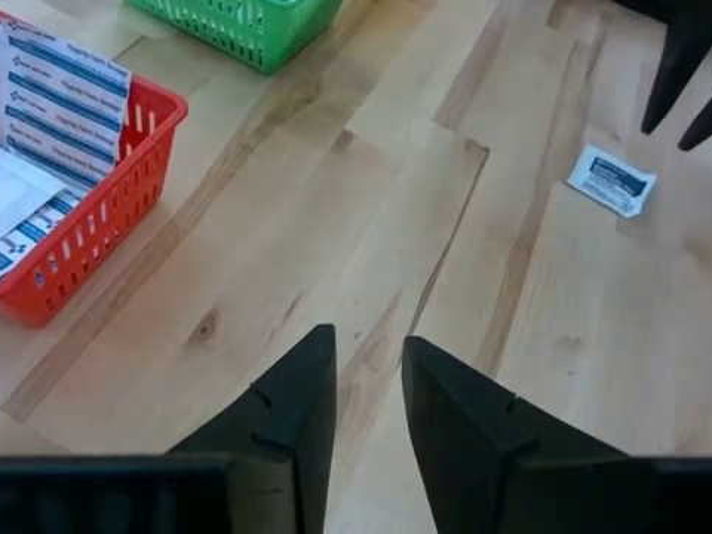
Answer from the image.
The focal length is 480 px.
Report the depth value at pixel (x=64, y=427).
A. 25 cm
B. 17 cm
B
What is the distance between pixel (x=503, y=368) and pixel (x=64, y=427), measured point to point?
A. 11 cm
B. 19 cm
B
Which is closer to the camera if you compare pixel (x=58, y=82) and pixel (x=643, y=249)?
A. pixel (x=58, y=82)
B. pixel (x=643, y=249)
A
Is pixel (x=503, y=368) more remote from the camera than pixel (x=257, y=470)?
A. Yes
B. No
A
